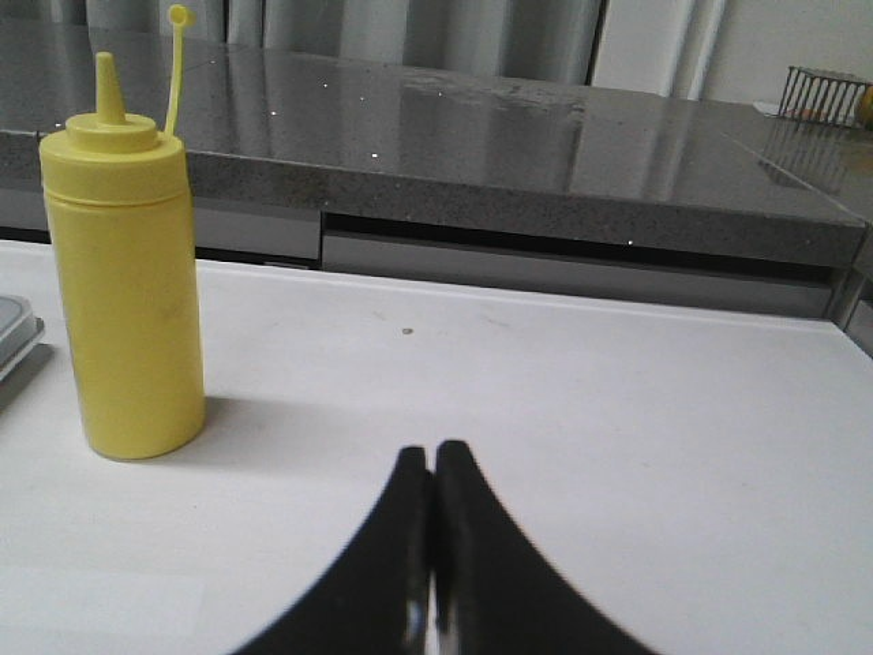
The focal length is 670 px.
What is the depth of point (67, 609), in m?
0.276
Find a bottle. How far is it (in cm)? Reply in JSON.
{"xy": [116, 190], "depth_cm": 29.0}
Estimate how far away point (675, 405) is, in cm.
45.9
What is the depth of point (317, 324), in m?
0.509
